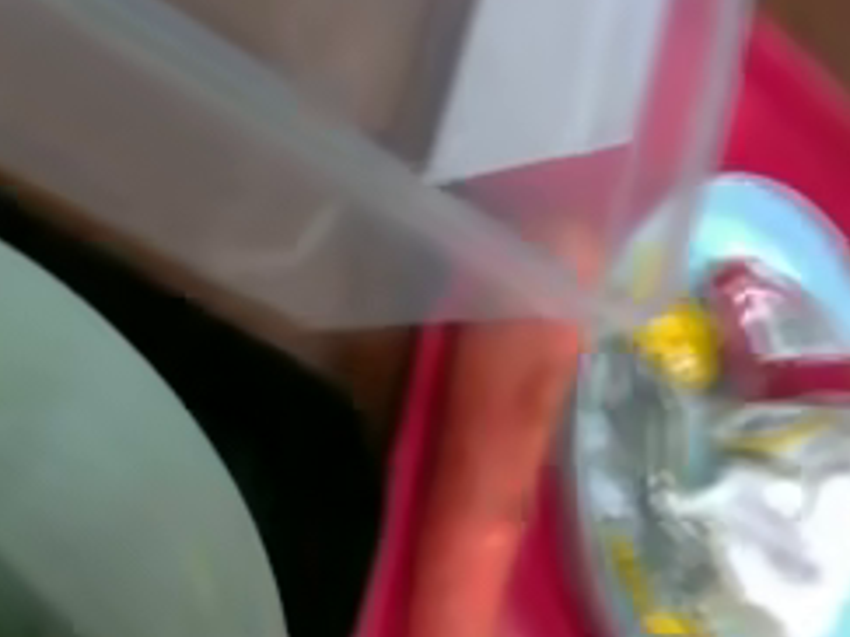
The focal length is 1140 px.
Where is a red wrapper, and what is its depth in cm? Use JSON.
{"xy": [792, 362], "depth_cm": 34.1}
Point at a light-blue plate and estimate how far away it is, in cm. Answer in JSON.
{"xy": [760, 225], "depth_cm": 38.3}
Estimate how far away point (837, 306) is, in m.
0.41
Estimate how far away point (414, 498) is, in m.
0.28
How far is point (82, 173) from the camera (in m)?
0.25
